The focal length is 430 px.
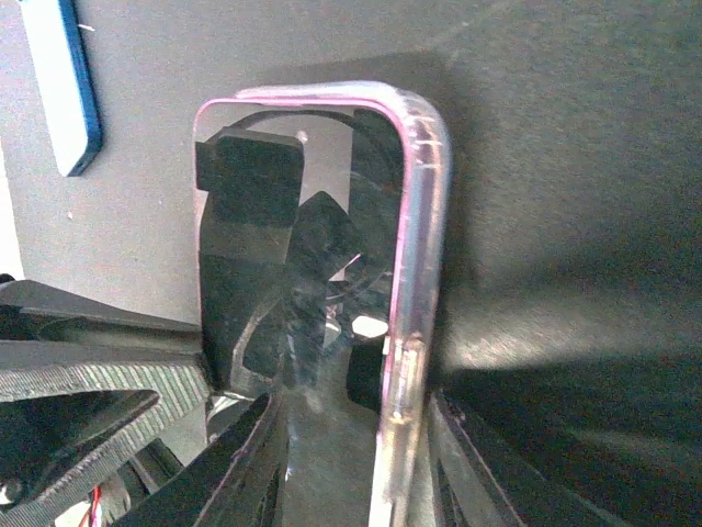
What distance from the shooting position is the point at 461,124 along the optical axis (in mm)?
82

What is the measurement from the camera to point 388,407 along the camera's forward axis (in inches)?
3.53

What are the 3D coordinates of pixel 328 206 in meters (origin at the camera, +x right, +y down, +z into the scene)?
(-0.004, -0.012, 0.090)

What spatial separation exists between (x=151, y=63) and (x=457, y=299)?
0.514 feet

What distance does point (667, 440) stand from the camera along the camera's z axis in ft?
0.217

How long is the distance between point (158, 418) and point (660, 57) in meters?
0.145

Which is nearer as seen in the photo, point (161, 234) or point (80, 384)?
point (80, 384)

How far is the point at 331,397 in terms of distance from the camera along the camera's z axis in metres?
0.100

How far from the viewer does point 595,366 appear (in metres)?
0.072

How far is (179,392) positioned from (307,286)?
2.39 inches

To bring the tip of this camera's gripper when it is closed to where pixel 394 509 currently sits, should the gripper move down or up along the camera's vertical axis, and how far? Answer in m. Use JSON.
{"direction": "down", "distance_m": 0.022}

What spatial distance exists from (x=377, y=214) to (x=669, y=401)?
0.183 feet

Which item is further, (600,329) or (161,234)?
(161,234)

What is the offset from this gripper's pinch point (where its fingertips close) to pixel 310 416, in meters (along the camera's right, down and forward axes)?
(-0.012, 0.004, 0.011)

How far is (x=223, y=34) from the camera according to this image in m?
0.132

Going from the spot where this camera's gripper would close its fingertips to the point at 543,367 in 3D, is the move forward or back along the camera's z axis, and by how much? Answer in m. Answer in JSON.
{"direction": "back", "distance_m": 0.017}

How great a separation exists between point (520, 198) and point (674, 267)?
0.082ft

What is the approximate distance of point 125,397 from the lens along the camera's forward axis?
14.1 cm

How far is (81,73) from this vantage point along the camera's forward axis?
0.222 m

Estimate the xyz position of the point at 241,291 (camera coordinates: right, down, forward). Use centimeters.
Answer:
(-2.9, 0.7, 11.7)

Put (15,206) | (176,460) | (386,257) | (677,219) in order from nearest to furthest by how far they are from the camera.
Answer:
(677,219) → (386,257) → (176,460) → (15,206)

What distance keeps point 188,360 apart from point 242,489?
75 mm

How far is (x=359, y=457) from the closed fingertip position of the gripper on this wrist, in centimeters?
1.1

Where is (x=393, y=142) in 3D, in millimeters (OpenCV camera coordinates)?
(8, -22, 77)

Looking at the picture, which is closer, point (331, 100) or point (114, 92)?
point (331, 100)

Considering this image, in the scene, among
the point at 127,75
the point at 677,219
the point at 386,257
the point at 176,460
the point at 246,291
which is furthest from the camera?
the point at 176,460

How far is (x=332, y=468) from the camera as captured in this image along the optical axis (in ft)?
0.346
